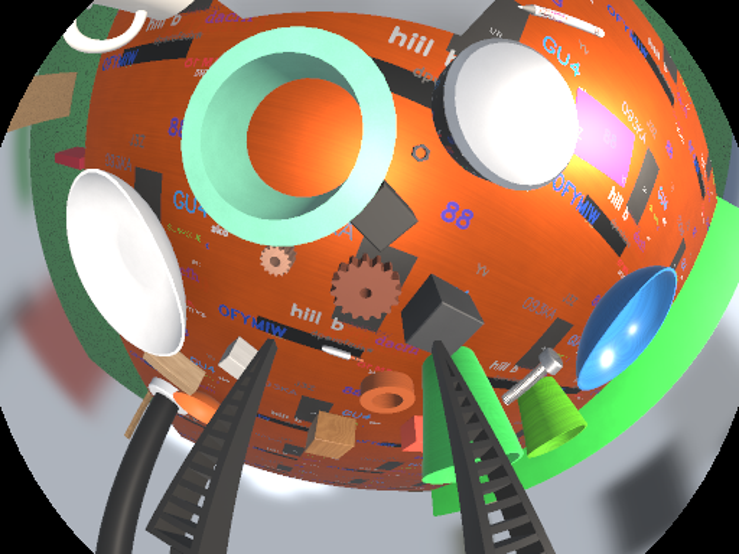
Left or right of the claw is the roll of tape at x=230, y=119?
The roll of tape at x=230, y=119? left.
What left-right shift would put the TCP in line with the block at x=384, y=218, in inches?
Around 0.7 inches to the right.
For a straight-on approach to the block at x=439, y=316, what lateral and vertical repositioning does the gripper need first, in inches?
2.1 inches to the right and 0.3 inches up in the gripper frame.
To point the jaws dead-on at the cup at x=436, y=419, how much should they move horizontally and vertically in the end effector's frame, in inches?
The move is 2.3 inches to the right and 2.6 inches down.
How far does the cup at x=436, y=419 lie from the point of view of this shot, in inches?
6.0 inches, roughly.
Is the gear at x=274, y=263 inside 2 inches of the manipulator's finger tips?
no
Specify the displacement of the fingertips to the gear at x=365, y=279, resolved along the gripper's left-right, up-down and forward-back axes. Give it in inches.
Roughly 0.3 inches to the right, 0.8 inches up and 1.6 inches forward.
